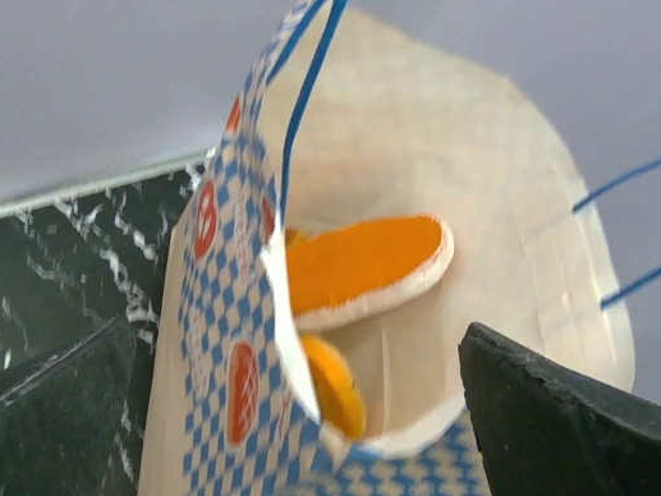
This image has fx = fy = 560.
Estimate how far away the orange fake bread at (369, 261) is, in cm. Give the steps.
Physical size ≈ 7.3 cm
Edge pixels: (362, 223), (380, 312)
Size in the image = √((380 − 362)² + (312 − 223)²) = 91 px
Distance from the camera = focal length × physical size / size in the image = 560 × 7.3 / 91 = 44.9 cm
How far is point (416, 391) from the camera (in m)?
0.42
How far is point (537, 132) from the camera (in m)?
0.36
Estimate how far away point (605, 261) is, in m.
0.31
